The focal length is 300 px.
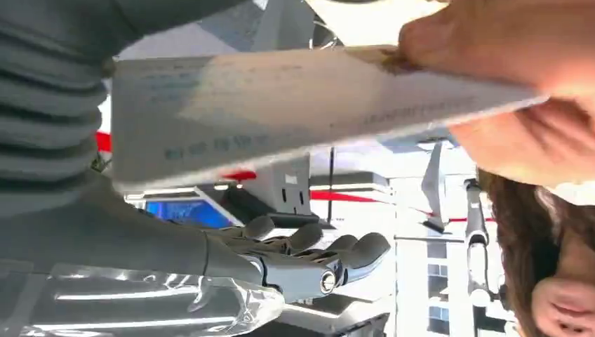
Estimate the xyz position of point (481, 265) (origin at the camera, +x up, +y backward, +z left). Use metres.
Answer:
(-0.483, -1.527, -0.932)

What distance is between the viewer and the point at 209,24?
1.619 m

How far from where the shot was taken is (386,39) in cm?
43.9

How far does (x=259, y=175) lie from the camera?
1.062 m

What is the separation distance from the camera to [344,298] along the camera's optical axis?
14.967 ft

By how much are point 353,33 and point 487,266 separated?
5.115 feet

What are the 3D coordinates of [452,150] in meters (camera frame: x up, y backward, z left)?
(0.240, -3.635, -1.854)

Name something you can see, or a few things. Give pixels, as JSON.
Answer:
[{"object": "card", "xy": [281, 105]}]

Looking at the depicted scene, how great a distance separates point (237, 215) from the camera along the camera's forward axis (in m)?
0.906

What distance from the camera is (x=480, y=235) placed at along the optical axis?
151.5 centimetres

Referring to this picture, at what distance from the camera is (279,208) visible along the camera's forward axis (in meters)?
1.000

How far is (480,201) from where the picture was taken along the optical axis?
1600mm
